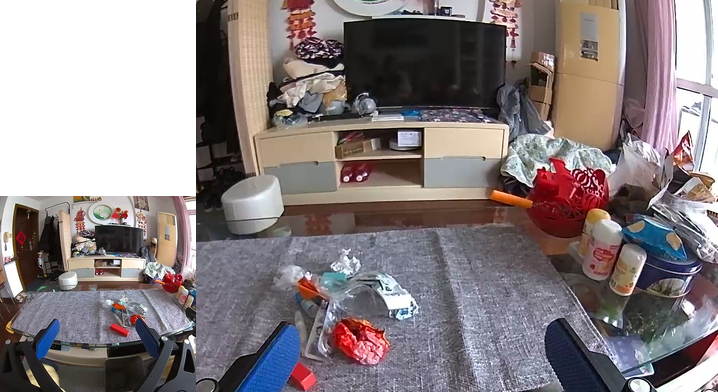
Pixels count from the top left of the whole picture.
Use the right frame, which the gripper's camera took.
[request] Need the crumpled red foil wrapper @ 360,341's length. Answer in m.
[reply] 0.072 m
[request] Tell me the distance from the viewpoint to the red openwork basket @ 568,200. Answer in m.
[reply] 0.567 m
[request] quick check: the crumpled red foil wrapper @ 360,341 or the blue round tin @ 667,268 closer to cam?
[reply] the crumpled red foil wrapper
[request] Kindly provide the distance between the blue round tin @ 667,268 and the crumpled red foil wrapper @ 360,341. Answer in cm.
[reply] 51.6 cm
